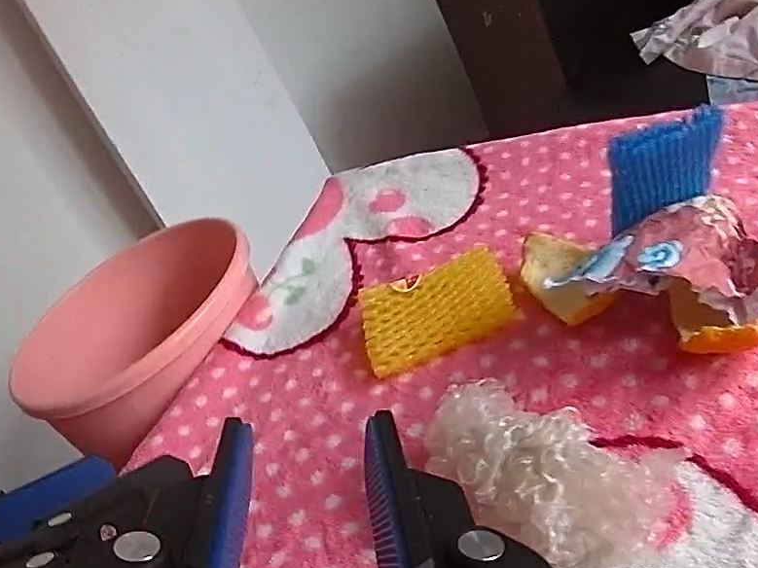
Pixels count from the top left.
1. Which way, left or right, should the bucket near column 121, row 342 be dragged across the image to reach the yellow sponge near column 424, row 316?
Right
2. Relative to the bucket near column 121, row 342, is the yellow sponge farther from or closer to the camera?
Closer
